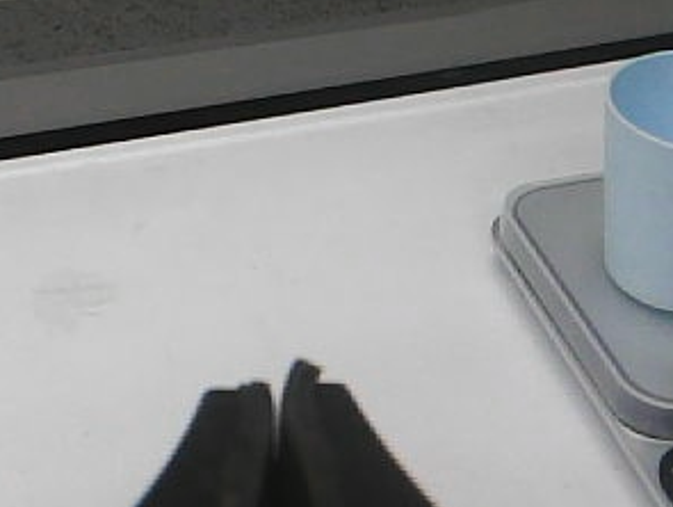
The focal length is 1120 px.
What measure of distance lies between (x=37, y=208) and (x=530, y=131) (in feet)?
0.898

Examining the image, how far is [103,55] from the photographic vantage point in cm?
59.7

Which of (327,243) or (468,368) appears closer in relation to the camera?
(468,368)

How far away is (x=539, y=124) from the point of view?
63.8cm

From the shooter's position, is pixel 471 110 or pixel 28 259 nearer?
pixel 28 259

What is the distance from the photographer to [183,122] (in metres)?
0.643

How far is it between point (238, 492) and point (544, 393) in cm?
38.6

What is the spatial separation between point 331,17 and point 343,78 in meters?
0.051

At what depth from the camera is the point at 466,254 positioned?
0.545 meters

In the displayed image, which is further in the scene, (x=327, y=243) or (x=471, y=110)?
(x=471, y=110)

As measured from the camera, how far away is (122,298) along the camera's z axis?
0.520 meters

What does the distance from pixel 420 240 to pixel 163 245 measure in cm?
12.7

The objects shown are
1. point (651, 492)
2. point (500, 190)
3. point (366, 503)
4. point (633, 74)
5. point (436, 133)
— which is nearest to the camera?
point (366, 503)

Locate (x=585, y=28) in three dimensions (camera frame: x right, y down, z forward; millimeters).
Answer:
(151, -137, 685)

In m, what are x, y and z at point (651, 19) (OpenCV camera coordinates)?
(0.193, -0.144, 0.698)

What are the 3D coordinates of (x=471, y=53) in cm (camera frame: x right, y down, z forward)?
(8.0, -12.0, 67.1)

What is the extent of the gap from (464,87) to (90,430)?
328 millimetres

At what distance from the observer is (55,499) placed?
1.400 ft

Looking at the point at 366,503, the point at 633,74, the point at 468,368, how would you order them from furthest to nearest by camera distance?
the point at 468,368 → the point at 633,74 → the point at 366,503

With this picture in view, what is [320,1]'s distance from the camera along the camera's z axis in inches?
23.77

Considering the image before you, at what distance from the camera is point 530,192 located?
1.706ft

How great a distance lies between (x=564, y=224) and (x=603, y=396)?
0.299ft

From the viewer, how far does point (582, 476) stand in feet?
1.432
